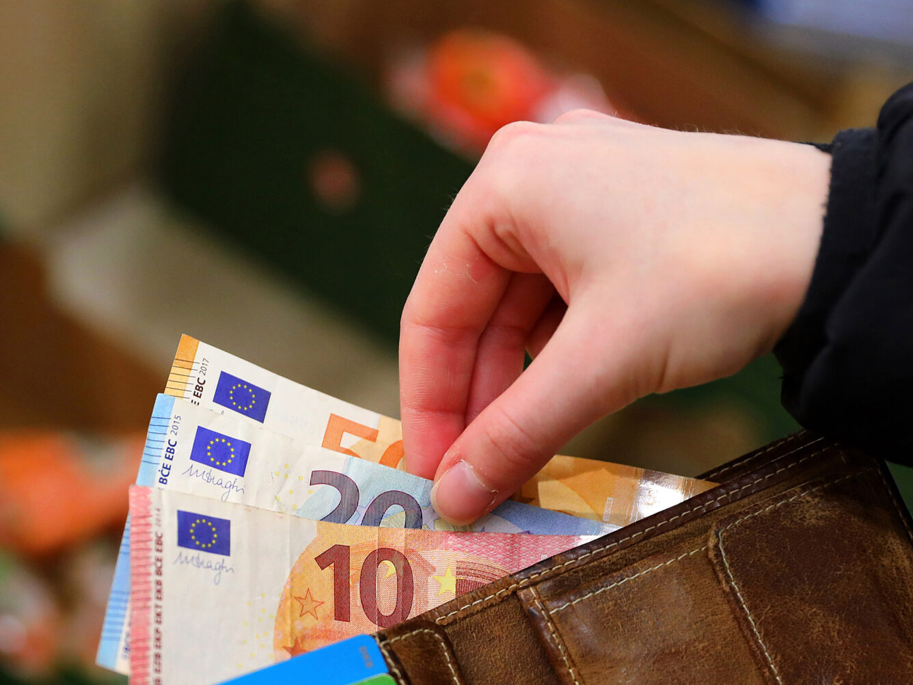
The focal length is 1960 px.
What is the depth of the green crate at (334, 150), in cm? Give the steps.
Edges: (179, 81), (429, 243)
True span ≈ 14.2 cm
Apparent span = √((429 − 179)² + (243 − 81)²) = 298 px
Distance = focal length × true span / apparent span = 1960 × 14.2 / 298 = 93.4 cm
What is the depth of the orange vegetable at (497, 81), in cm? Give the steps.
Edges: (443, 35), (528, 118)
True span ≈ 5.9 cm
Apparent span = √((528 − 443)² + (118 − 35)²) = 119 px
Distance = focal length × true span / apparent span = 1960 × 5.9 / 119 = 97.2 cm
